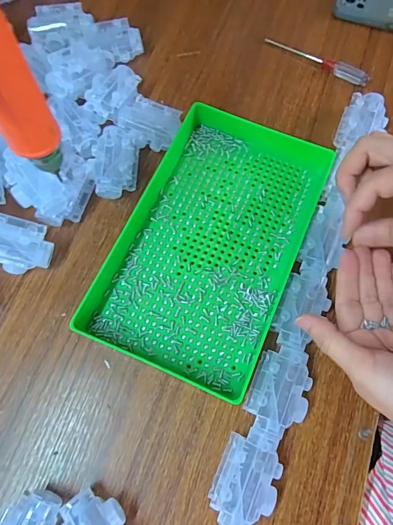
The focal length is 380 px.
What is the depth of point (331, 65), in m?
0.432
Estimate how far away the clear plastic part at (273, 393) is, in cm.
31.1
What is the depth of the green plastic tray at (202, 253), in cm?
34.8
